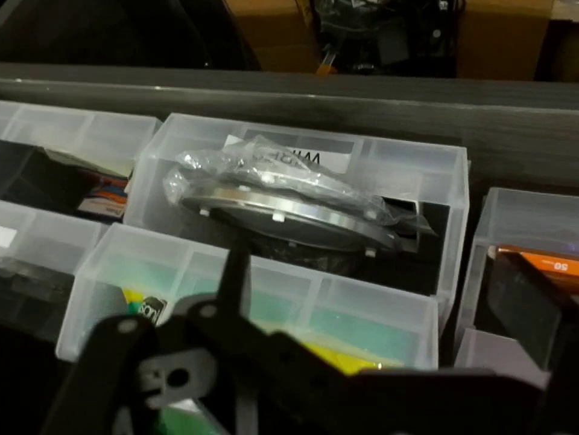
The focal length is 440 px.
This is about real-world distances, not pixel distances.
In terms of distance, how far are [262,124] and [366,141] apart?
9.3cm

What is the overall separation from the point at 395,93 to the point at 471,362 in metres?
0.198

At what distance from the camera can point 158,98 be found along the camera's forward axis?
0.418 metres

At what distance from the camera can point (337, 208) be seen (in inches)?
13.01

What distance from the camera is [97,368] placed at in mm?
91

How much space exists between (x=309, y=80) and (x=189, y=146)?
4.71 inches

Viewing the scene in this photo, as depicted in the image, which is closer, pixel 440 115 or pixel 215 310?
pixel 215 310

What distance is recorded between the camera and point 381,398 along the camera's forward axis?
3.02 inches

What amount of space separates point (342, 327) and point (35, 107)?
41.7 centimetres

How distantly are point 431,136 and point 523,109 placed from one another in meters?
0.070

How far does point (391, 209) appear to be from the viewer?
357 mm

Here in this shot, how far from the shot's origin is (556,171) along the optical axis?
1.097 ft

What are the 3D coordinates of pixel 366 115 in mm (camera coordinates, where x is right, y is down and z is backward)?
(61, -81, -348)

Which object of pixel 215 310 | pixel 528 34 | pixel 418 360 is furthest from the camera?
pixel 528 34

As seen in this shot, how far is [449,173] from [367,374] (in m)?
0.255

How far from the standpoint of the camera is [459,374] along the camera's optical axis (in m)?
0.094

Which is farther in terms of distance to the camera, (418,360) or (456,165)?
(456,165)

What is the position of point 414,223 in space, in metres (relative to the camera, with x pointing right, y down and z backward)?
(0.108, 0.005, -0.384)

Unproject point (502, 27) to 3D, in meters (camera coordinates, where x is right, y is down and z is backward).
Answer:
(0.255, -0.227, -0.528)

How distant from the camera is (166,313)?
0.351 m

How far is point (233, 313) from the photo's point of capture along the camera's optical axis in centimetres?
11.3

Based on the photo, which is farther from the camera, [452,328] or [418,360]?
[452,328]

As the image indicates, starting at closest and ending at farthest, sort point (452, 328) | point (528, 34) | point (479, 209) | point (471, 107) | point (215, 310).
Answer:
point (215, 310) < point (471, 107) < point (452, 328) < point (479, 209) < point (528, 34)
